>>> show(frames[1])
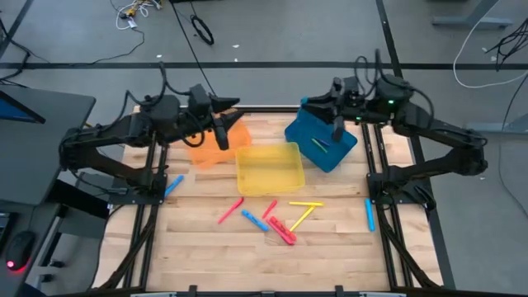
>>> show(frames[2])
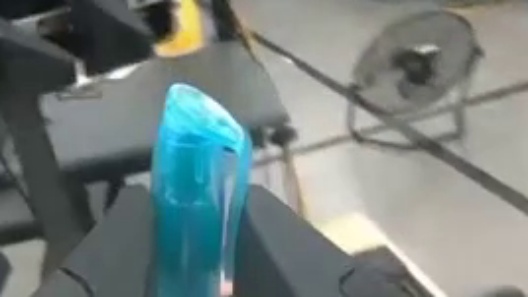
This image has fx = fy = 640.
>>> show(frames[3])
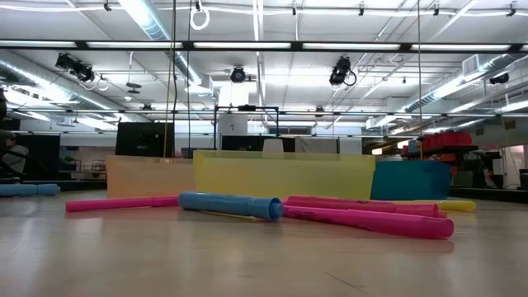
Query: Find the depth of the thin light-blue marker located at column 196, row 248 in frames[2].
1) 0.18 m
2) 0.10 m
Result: 2
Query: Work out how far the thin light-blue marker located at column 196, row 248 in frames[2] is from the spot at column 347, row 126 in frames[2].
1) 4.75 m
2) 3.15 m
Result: 2
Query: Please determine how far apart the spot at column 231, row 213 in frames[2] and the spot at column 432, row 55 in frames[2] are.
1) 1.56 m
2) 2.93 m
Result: 2
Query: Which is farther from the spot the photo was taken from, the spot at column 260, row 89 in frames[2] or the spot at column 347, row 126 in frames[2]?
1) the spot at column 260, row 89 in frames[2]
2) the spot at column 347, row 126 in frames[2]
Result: 2
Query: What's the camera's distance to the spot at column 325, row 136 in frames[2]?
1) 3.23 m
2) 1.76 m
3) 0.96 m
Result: 1
